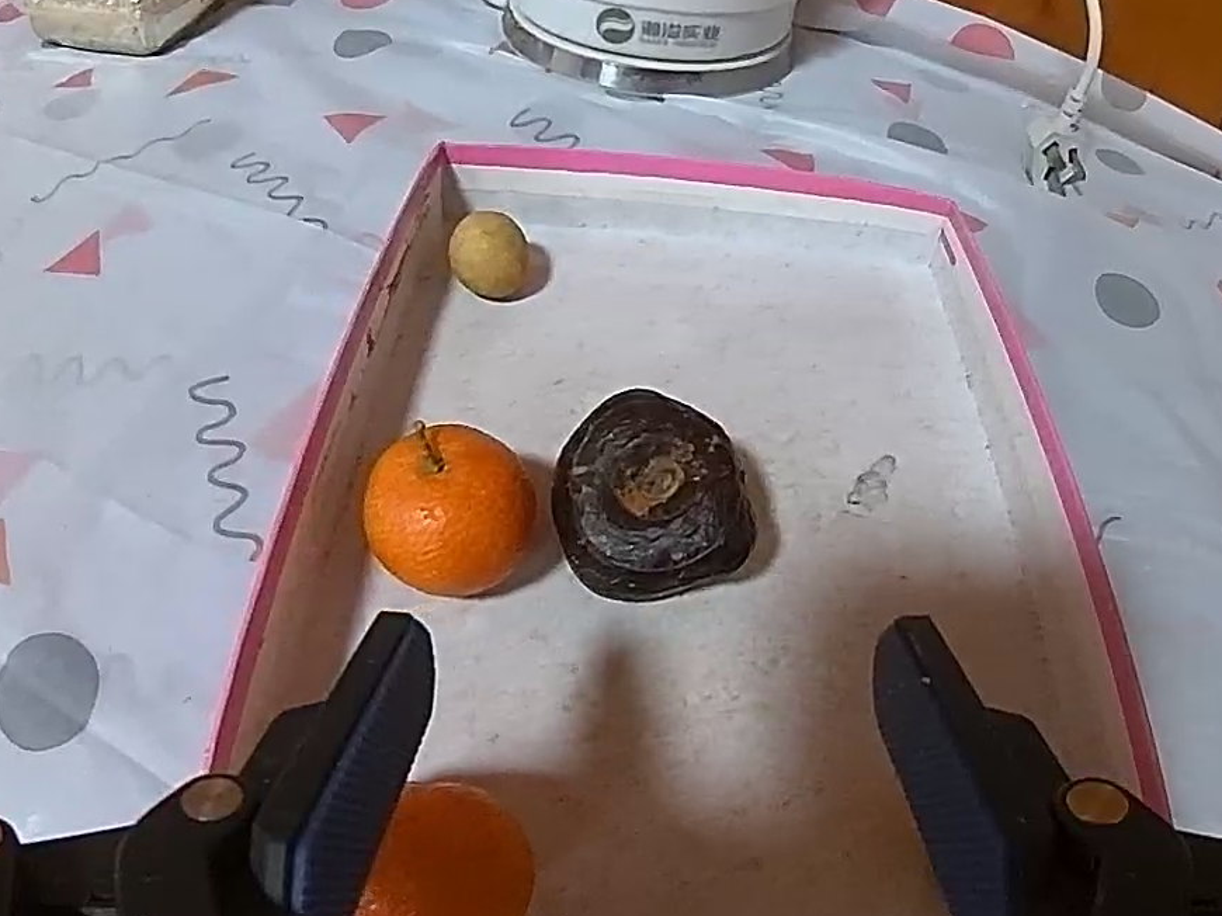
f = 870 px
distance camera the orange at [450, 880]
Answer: 12.0 centimeters
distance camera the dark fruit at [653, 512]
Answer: 19.0 centimeters
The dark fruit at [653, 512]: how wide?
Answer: 4.3 centimeters
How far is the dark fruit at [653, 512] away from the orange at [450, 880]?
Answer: 9.3 centimeters
